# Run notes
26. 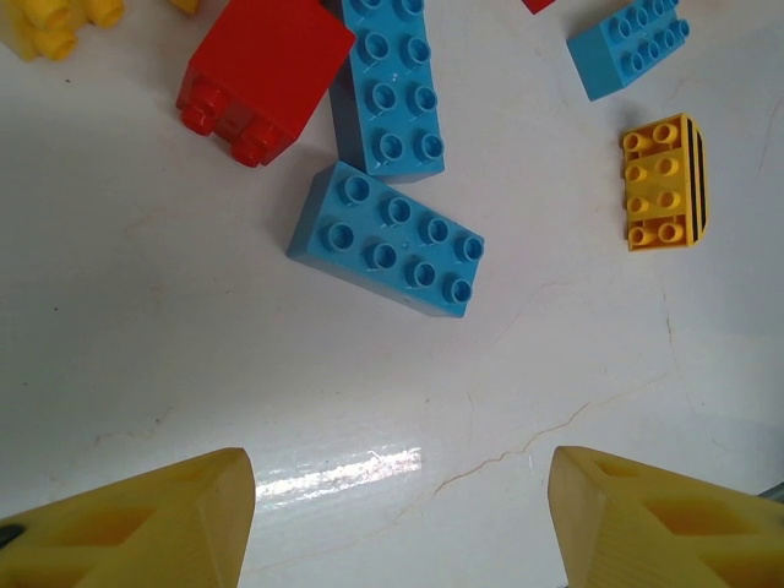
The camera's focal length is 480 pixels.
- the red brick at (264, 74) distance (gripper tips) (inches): 4.1
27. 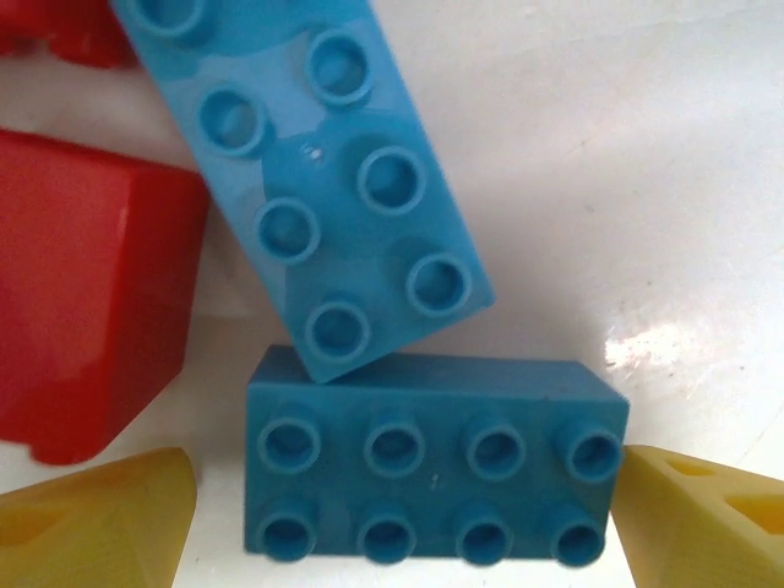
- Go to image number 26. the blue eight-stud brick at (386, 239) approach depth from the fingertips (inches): 3.2
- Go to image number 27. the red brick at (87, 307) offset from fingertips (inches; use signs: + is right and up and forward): (-1.5, 1.8, -0.7)
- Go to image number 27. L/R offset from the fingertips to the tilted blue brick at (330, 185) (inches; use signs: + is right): -0.4
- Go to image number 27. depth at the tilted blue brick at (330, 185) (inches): 2.7
